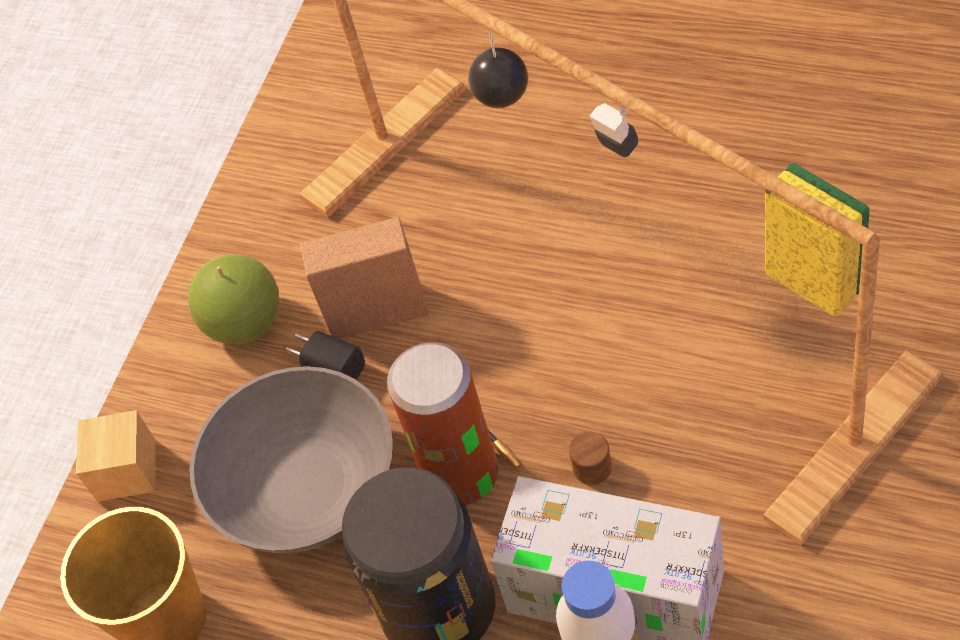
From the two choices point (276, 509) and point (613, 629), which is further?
point (276, 509)

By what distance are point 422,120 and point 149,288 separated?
964mm

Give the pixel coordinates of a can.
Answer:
(444,418)

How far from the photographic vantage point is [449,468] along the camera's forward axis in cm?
107.1

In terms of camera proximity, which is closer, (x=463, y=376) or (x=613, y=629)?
(x=613, y=629)

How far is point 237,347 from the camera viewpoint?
122.2cm

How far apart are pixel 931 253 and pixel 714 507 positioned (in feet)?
0.838

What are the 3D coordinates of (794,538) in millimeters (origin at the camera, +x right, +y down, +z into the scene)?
(205, 142, 1064)

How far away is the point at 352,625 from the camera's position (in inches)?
42.69

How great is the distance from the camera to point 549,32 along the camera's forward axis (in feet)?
4.427

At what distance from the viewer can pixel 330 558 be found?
1.114m

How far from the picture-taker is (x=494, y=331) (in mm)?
1195

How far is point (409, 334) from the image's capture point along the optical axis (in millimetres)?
1205

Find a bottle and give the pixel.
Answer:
[594, 605]

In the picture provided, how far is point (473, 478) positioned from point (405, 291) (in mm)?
163

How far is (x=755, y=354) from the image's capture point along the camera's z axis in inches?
45.34

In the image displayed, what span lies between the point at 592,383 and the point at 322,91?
0.369 m

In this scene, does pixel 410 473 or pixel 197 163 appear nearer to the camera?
pixel 410 473

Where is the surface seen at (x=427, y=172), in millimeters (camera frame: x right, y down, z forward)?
(-41, -116, 1287)
